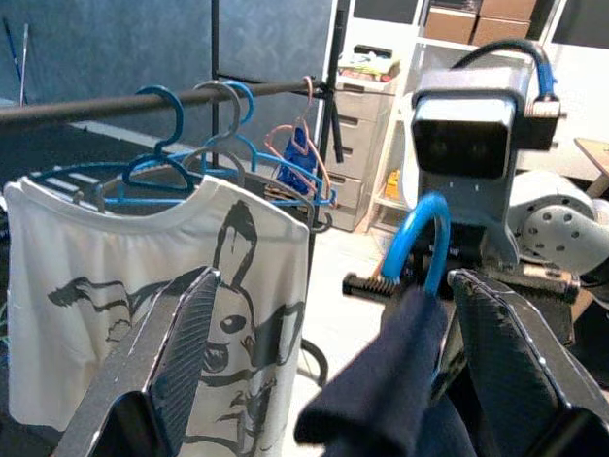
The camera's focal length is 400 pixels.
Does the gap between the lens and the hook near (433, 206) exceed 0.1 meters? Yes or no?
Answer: Yes
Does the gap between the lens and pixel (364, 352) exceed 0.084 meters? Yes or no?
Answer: Yes
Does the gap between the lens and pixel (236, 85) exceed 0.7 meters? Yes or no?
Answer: No
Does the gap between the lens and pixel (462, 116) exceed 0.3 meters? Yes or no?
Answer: No
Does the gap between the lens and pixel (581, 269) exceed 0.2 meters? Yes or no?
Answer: Yes
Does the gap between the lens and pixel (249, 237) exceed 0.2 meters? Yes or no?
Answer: Yes
